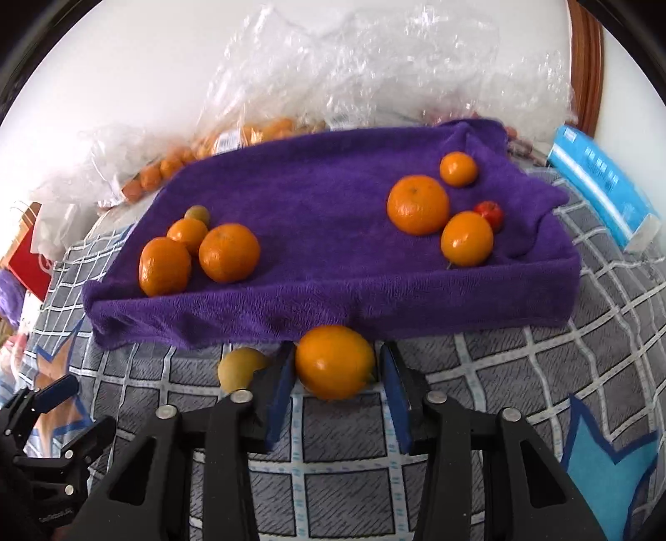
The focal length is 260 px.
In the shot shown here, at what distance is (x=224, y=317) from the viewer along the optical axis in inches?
4.61

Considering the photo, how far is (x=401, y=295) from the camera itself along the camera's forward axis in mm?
107

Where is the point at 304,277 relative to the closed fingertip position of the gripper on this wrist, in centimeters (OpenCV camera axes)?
(-2.1, -4.0, 2.6)

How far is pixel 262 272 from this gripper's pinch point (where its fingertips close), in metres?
0.074

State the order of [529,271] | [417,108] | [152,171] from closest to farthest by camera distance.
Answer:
[529,271]
[417,108]
[152,171]

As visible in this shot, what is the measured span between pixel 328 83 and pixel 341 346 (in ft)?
1.021

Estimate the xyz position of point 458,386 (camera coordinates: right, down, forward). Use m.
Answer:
(0.057, 0.049, 0.105)

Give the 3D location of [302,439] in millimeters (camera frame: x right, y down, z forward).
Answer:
(-16, 71, 101)

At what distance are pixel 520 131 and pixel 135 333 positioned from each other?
19.42 inches

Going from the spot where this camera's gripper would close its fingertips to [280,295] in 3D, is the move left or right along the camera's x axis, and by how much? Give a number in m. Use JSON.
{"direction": "left", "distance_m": 0.026}

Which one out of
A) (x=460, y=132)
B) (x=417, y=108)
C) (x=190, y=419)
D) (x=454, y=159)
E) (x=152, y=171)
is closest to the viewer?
(x=190, y=419)

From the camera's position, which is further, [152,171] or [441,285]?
[152,171]

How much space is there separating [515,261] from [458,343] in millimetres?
66

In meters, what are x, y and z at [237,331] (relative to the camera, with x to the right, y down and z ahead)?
(-0.052, 0.025, 0.125)

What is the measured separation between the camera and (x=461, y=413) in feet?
0.216

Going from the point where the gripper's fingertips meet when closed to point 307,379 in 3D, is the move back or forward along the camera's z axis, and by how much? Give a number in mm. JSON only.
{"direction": "back", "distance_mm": 28}

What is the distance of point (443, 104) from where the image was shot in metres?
0.229

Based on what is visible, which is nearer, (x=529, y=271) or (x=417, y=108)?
(x=529, y=271)

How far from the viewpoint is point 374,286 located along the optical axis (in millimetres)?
106

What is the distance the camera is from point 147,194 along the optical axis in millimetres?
310

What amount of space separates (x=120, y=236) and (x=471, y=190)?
1.342 ft

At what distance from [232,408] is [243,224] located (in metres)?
0.163

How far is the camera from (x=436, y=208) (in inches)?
5.78

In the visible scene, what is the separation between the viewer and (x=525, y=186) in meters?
0.141

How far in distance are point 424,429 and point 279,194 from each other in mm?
214

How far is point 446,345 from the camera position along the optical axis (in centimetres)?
12.1

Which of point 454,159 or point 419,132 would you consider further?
point 419,132
